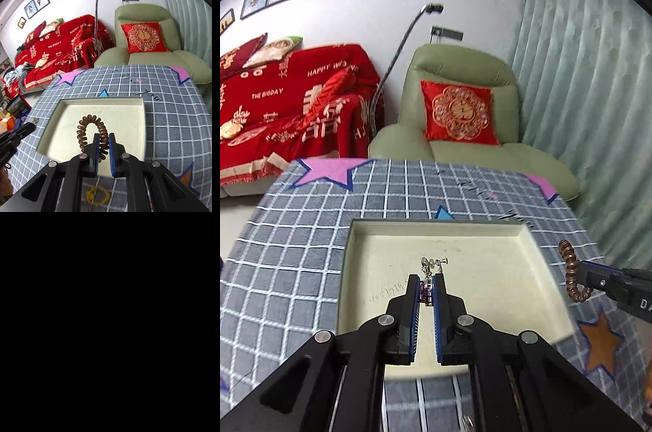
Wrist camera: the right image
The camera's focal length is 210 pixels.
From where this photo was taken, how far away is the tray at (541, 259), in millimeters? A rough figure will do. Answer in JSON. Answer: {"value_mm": 293}
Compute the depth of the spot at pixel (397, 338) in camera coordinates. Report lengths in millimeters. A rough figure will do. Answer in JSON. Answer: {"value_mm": 66}
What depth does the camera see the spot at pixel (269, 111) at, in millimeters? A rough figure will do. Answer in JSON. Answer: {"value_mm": 975}
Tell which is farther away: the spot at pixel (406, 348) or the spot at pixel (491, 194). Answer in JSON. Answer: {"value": "spot at pixel (491, 194)"}
